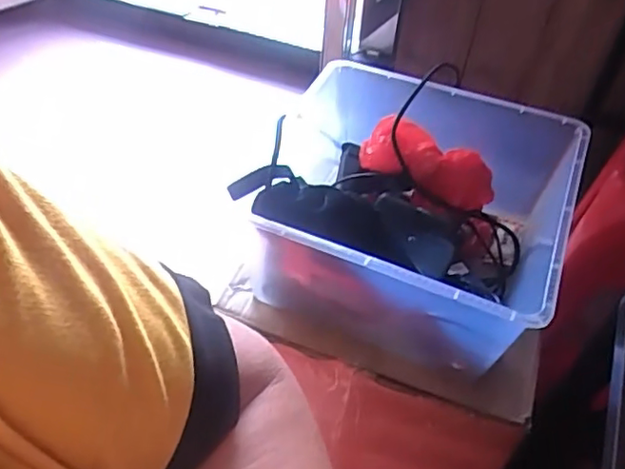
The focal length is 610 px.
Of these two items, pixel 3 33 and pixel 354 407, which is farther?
pixel 3 33

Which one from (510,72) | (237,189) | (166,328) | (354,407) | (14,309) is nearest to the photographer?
(14,309)

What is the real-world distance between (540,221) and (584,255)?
0.105 metres

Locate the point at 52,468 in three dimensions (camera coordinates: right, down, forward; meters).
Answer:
(-0.082, 0.074, 0.189)

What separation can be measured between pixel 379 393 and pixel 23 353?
1.595ft

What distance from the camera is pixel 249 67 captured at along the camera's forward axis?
6.282 feet

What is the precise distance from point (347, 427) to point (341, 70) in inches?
16.62

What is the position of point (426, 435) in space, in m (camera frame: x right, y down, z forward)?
(0.118, 0.209, 0.641)

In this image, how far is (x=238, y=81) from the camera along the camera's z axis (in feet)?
6.503

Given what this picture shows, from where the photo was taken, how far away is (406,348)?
619 millimetres

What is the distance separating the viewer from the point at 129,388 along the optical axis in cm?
20.9

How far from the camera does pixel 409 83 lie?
2.351ft

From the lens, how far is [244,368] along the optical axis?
0.889ft

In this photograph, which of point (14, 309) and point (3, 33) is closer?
point (14, 309)

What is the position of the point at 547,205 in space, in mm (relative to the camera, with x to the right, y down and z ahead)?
(276, -35, 731)

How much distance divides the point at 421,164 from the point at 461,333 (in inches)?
9.03

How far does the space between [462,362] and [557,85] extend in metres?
1.078

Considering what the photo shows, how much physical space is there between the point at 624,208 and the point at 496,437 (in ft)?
1.198

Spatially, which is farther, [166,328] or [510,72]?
[510,72]

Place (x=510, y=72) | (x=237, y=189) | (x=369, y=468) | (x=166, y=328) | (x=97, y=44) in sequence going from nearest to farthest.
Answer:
(x=166, y=328), (x=237, y=189), (x=369, y=468), (x=510, y=72), (x=97, y=44)

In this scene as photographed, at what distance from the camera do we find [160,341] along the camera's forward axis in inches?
9.12

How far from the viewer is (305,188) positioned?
565mm

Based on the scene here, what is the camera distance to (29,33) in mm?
1928
